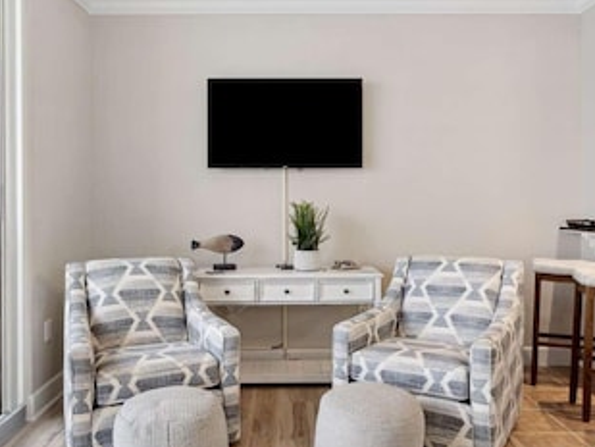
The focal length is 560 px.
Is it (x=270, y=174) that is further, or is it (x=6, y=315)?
(x=270, y=174)

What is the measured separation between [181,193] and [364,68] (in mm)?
1568

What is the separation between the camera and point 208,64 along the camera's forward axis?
12.8 ft

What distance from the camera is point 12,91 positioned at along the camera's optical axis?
288cm

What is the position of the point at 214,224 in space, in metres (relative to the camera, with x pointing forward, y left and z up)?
(3.94, 0.59, 0.00)

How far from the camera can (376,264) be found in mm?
3960

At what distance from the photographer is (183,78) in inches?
154

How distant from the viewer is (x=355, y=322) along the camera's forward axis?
2.81 meters

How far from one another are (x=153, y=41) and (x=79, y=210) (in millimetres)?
1291

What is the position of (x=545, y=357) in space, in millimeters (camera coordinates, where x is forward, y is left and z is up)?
(4009, -1755, -942)

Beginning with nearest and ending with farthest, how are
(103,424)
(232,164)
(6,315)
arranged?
(103,424) → (6,315) → (232,164)

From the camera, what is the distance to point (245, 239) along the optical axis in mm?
3943

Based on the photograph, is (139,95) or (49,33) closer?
(49,33)

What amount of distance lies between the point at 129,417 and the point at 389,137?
8.42ft

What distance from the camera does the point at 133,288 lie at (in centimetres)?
304

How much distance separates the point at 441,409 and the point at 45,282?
7.31ft

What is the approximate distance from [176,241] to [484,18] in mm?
2686

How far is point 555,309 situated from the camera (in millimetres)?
3963

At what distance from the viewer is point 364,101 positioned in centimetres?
393

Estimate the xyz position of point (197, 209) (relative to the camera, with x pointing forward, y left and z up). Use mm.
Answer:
(3933, 711, 106)

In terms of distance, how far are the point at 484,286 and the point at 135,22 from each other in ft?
9.51

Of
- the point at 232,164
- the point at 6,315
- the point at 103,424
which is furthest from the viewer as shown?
the point at 232,164

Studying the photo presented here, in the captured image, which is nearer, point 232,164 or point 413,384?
point 413,384
